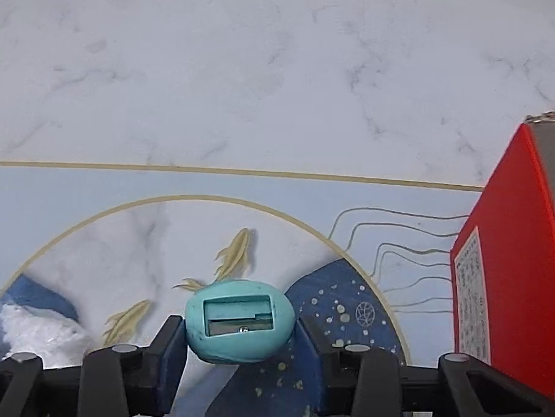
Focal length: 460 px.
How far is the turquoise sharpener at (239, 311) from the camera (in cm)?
14.2
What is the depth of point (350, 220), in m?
0.26
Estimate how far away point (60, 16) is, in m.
0.40
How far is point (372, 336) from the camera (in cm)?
22.0
